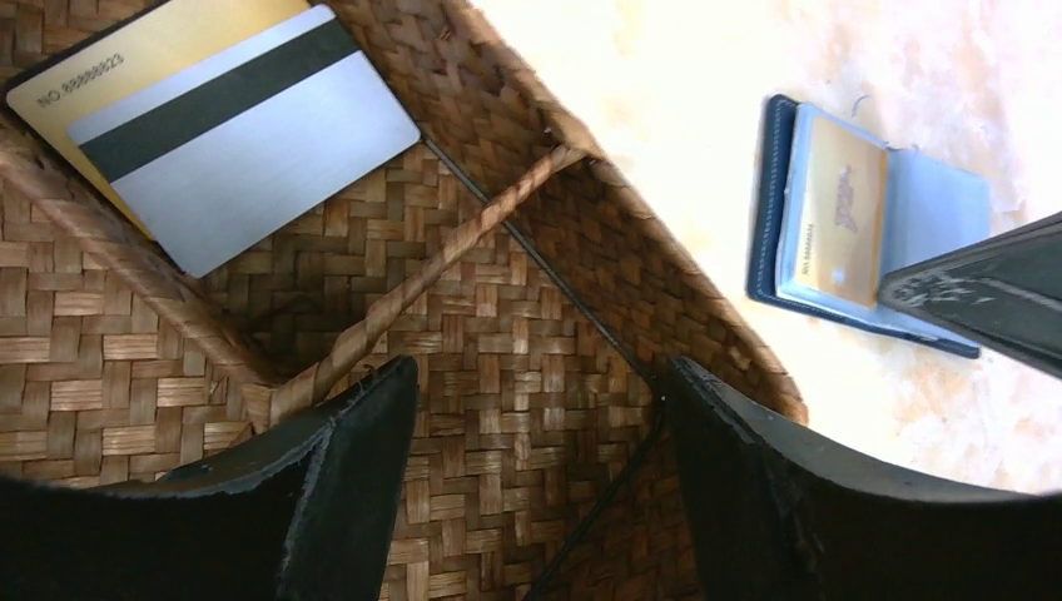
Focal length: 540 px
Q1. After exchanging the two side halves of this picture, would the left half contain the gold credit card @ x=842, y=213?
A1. yes

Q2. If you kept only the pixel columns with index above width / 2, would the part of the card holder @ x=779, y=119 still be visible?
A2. yes

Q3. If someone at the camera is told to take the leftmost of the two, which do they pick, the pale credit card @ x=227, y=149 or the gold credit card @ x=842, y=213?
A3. the pale credit card

